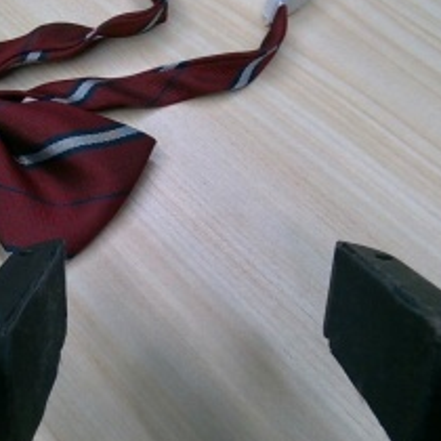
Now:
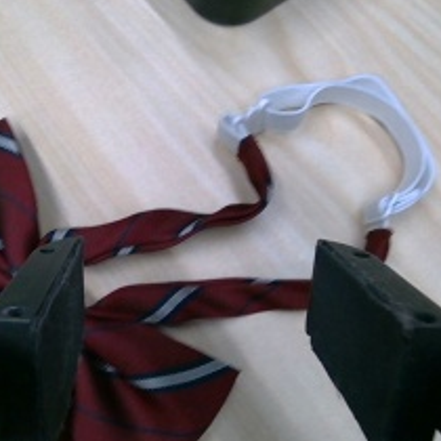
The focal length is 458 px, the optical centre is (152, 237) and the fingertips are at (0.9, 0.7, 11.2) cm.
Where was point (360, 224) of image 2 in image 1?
[261, 26]
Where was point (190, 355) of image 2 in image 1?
[100, 122]
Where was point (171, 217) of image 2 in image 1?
[70, 29]
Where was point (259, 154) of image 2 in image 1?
out of view
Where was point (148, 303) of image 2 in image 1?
[58, 93]
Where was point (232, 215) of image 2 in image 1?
[127, 22]
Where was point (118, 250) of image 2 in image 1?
[27, 55]
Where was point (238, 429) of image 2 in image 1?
[166, 202]
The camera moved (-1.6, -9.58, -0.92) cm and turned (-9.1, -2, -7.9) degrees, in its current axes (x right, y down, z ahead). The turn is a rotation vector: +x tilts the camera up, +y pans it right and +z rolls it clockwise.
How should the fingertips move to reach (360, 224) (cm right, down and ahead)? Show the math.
Match in image 1: (261, 26)
Lens distortion: small
Corrected for the turn = (261, 26) rotated by (9.1, 2, 7.9) degrees = (325, -52)
Parallax in y = -52 − 224 = -276 px
Pixels from centre = -52 − 237 = -289 px
Depth = (focal length × move down − pixels from centre × move ahead) / parallax = (458 × (-9.58) − (-289) × (-0.92)) / (-276) = (-4387.64 − 265.88) / (-276) = -4653.52 / (-276) = 16.9 cm
Right of the camera = (x − centre x) × depth / focal length = (360 − 152) × 16.9 / 458 = 7.7 cm
Down from the camera = (y − centre y) × depth / focal length = (224 − 237) × 16.9 / 458 = -0.5 cm
Offset = (right, down, depth) − fingertips = (7.7, -0.5, 16.9) − (0.9, 0.7, 11.2) = (6.8, -1.2, 5.7) cm
Would closing now pinch that exact spot? no
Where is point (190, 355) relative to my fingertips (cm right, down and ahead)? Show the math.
Match in image 1: (100, 122)
Lens distortion: small
Corrected for the turn = (100, 122) rotated by (9.1, 2, 7.9) degrees = (136, 36)
Parallax in y = 36 − 355 = -319 px
Pixels from centre = 36 − 237 = -201 px
Depth = (focal length × move down − pixels from centre × move ahead) / parallax = (458 × (-9.58) − (-201) × (-0.92)) / (-319) = (-4387.64 − 184.92) / (-319) = -4572.56 / (-319) = 14.3 cm
Right of the camera = (x − centre x) × depth / focal length = (190 − 152) × 14.3 / 458 = 1.2 cm
Down from the camera = (y − centre y) × depth / focal length = (355 − 237) × 14.3 / 458 = 3.7 cm
Offset = (right, down, depth) − fingertips = (1.2, 3.7, 14.3) − (0.9, 0.7, 11.2) = (0.3, 3.0, 3.1) cm
Would closing now pinch that exact spot? no
